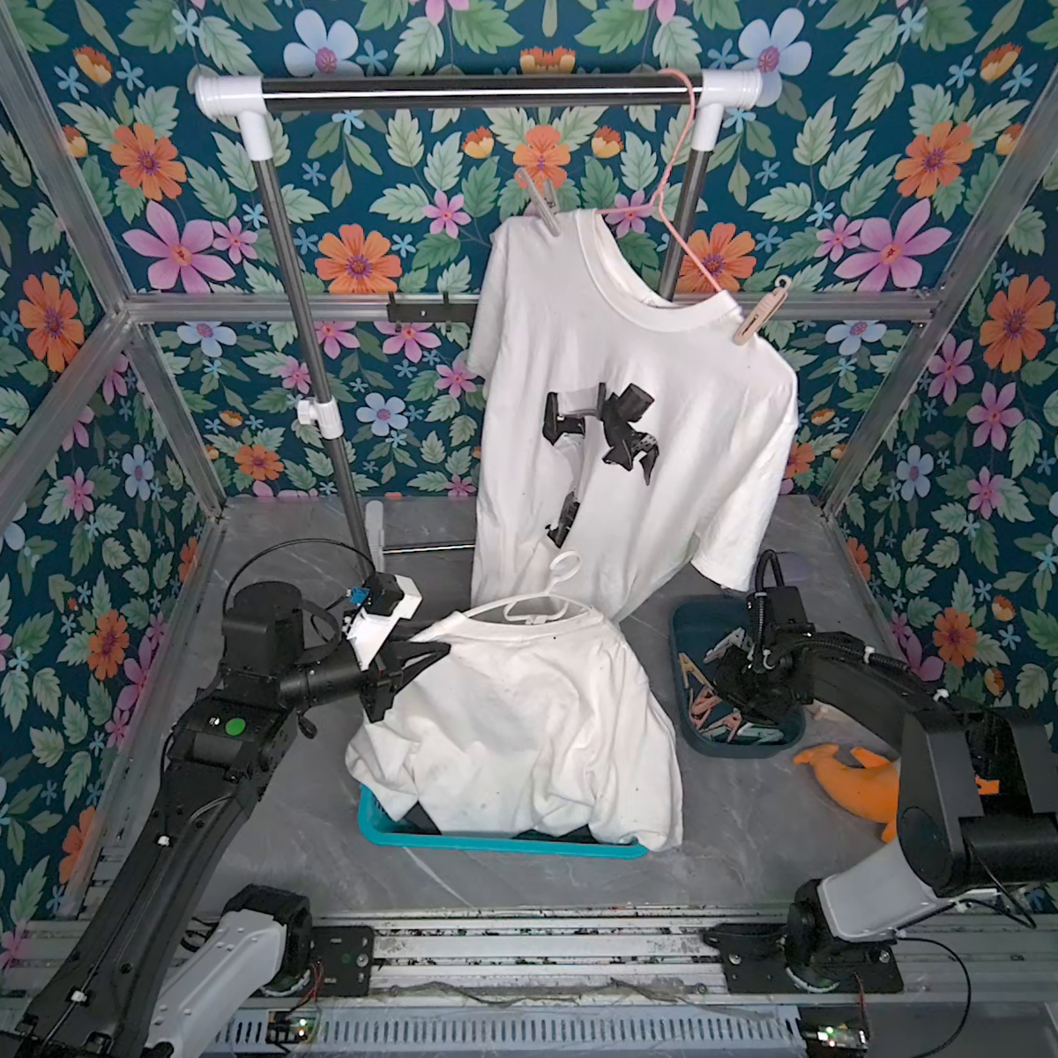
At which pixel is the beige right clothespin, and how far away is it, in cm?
(767, 311), 59.1 cm
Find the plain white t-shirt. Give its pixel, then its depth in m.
(536, 714), 0.755 m
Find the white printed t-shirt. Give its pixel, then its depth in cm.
(631, 429), 76.8 cm
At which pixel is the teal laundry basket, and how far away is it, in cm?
(413, 833), 80.7 cm
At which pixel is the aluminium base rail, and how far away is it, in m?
(536, 983), 0.741 m
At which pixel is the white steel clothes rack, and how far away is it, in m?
(256, 100), 0.526 m
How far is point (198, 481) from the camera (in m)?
1.193
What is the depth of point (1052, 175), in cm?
78.7
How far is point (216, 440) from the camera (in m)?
1.157
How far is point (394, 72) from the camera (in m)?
0.732
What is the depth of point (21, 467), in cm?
72.4
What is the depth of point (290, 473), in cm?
121.4
